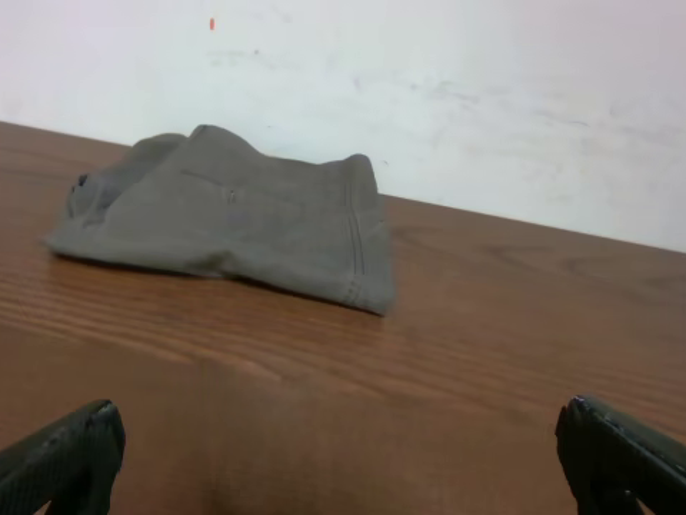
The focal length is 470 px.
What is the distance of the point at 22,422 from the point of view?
256 millimetres

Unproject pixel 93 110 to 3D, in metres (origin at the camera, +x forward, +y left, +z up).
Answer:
(0.580, 0.314, 0.184)

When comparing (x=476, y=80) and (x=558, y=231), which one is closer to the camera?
(x=476, y=80)

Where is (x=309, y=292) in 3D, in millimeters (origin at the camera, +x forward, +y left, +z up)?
(386, 28, -29)

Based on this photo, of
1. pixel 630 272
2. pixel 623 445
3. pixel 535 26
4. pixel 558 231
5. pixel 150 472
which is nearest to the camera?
pixel 623 445

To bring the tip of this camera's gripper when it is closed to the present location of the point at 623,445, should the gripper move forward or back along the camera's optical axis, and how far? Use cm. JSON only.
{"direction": "back", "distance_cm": 2.0}

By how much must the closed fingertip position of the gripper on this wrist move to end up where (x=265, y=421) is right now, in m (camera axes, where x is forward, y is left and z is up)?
(0.193, 0.047, -0.068)

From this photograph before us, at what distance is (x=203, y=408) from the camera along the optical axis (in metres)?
0.288

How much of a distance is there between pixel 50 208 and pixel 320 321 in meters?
0.292

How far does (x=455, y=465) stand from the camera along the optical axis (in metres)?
0.286

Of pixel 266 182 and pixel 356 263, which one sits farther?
pixel 266 182

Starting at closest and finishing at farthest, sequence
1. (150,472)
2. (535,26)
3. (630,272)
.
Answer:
(150,472), (535,26), (630,272)

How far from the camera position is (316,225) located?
455mm

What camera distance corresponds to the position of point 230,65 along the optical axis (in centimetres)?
53.7

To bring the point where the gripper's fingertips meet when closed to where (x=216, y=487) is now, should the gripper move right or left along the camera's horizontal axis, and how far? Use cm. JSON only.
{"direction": "left", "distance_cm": 6.7}

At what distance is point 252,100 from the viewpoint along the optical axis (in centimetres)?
55.7

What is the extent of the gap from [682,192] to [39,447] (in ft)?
2.297

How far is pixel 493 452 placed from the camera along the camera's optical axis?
29.9cm

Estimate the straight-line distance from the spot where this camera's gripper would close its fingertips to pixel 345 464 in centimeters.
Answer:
19.8

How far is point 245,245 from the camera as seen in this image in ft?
1.297

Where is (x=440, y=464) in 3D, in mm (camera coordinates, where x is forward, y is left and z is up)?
(285, -60, -127)

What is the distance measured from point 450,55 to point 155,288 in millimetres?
395

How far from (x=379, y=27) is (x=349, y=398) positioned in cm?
39.7

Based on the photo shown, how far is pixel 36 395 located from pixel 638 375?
44.9 cm

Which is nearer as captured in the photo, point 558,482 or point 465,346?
point 558,482

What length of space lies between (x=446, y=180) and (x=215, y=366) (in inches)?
15.38

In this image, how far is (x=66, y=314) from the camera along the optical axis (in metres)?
0.333
